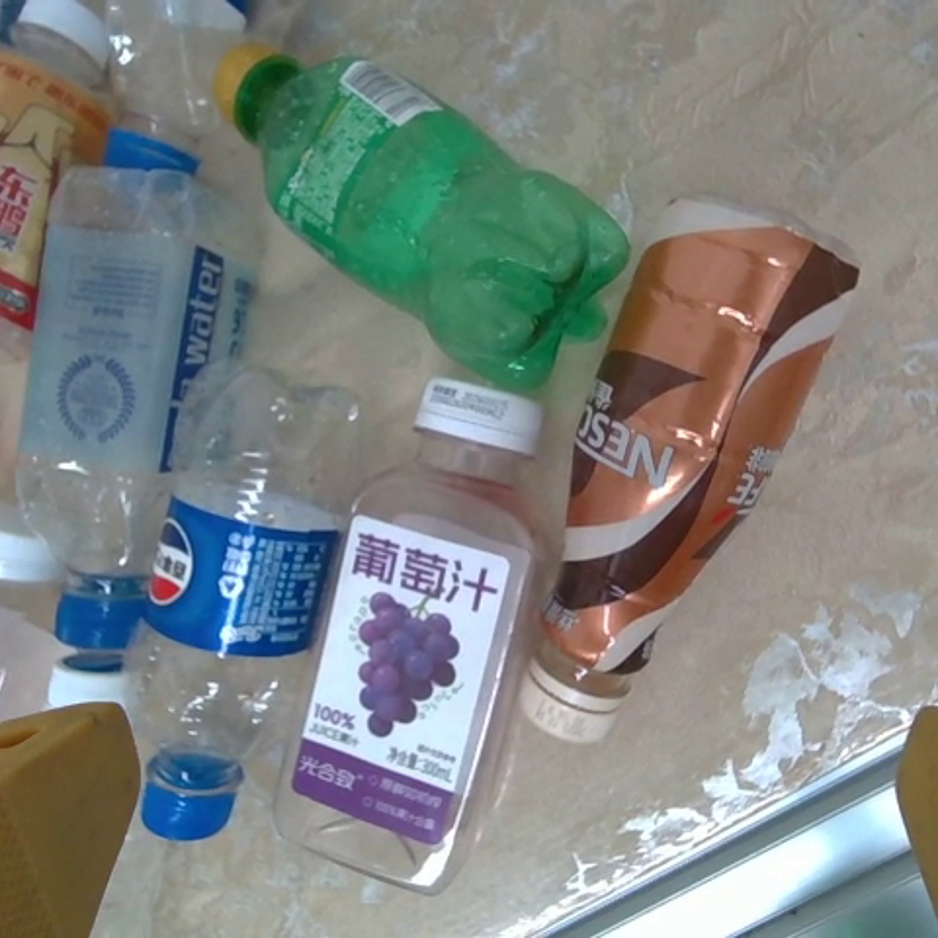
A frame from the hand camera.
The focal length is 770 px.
Split the photo with one vertical cut so the blue-labelled bottle near column 233, row 567 and the green bottle near column 438, row 206 land in different parts: is the green bottle near column 438, row 206 in the right or left part?
right

If I want a cropped picture showing the green bottle near column 438, row 206 without the brown Nescafe bottle near column 692, row 469, should I cut from the right or left side?
right

If the image were flipped left-to-right, on which side of the grape-juice bottle near column 415, row 665 would the brown Nescafe bottle near column 692, row 469 be, left or right?
left

After a vertical flip (top swapped with bottom), which half of the image would the blue-labelled bottle near column 233, row 567 be in, left or right?
left

Would tapping the metal strip near column 829, row 837 from the right move it closer to the middle of the image?
yes

